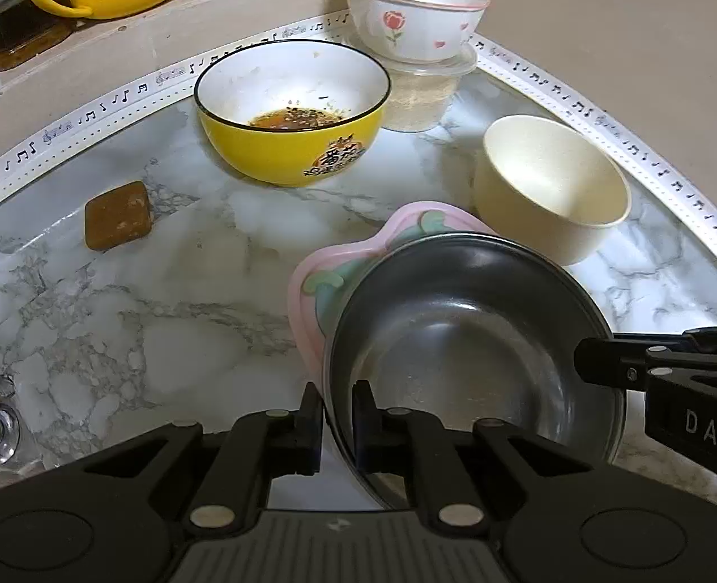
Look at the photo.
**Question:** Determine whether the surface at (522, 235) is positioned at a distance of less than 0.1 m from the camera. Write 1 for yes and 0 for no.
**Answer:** 0

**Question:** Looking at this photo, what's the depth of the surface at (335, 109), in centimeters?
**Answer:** 31.9 cm

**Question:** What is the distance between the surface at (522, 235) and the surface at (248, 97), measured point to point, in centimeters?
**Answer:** 22.7 cm

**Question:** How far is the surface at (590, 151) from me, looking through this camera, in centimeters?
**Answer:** 27.7 cm

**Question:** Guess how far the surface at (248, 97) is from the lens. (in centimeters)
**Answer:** 29.9 cm

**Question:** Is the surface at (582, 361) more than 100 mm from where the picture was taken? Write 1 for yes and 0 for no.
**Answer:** 1

